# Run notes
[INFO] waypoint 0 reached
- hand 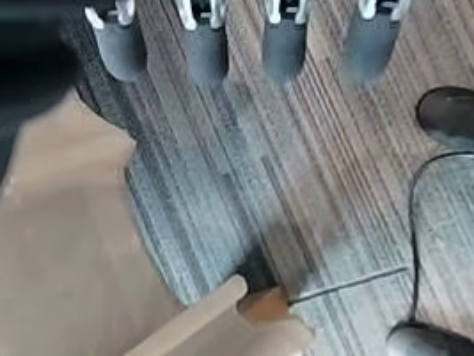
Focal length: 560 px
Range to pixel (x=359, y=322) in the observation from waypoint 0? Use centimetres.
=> I'd say 75.9cm.
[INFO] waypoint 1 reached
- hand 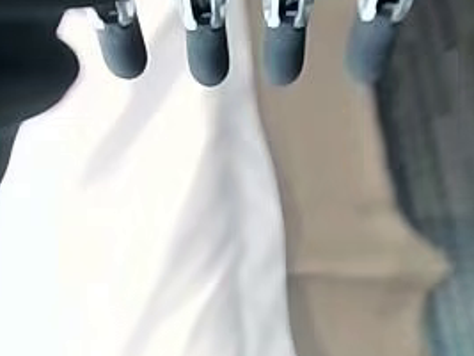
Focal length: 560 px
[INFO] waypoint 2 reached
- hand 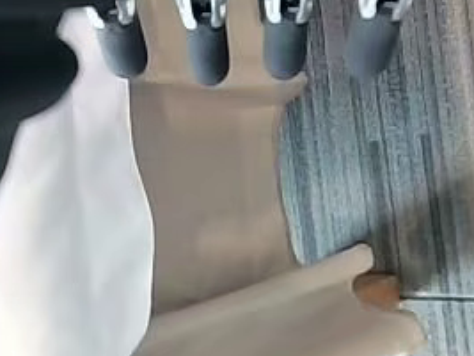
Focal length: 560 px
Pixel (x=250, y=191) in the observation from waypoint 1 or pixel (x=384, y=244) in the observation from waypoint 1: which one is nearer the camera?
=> Pixel (x=250, y=191) in the observation from waypoint 1 is closer.
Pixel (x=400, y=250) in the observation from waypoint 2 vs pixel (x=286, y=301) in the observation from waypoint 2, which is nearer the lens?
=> Pixel (x=286, y=301) in the observation from waypoint 2 is nearer the lens.
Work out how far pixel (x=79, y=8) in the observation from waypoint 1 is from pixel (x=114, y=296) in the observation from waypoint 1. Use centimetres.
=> approx 32.7cm
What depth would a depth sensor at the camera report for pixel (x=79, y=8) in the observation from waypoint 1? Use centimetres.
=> That's 6.2cm.
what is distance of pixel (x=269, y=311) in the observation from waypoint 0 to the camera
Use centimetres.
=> About 77.1cm from the camera.
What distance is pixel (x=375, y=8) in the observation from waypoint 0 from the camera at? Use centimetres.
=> Roughly 14.2cm from the viewpoint.
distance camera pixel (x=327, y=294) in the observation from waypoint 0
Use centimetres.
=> Somewhere near 77.1cm.
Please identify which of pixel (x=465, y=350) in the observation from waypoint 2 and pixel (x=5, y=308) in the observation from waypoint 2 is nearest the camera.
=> Pixel (x=5, y=308) in the observation from waypoint 2.
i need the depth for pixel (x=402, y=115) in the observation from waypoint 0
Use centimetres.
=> Approximately 70.0cm.
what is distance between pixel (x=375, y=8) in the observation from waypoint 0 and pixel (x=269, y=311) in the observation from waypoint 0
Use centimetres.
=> Just about 66.7cm.
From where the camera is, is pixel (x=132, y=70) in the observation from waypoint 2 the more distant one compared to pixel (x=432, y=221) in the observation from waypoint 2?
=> No.
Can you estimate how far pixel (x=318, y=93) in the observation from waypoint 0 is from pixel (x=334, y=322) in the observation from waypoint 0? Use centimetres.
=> It's about 31.0cm.
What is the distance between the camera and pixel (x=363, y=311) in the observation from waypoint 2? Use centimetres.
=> Looks like 59.0cm.
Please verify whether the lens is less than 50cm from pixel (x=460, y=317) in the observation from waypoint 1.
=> No.
